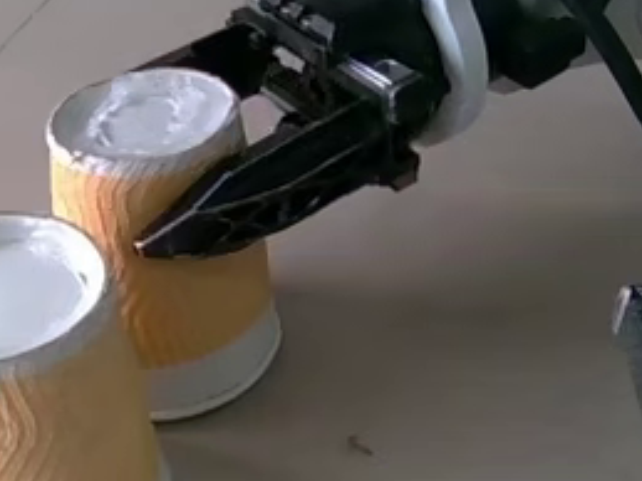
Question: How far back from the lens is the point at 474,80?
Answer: 11.1 inches

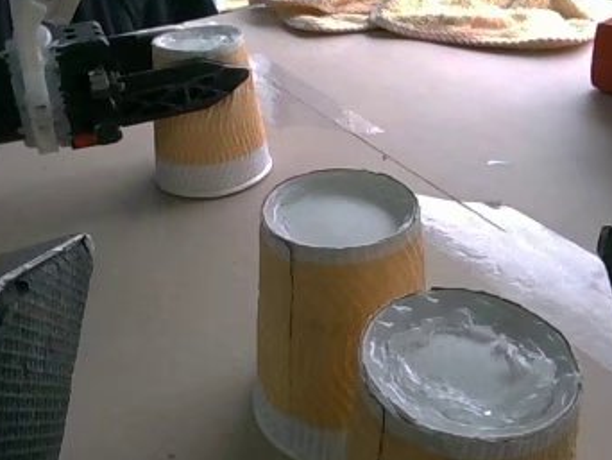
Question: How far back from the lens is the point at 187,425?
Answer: 10.3 inches

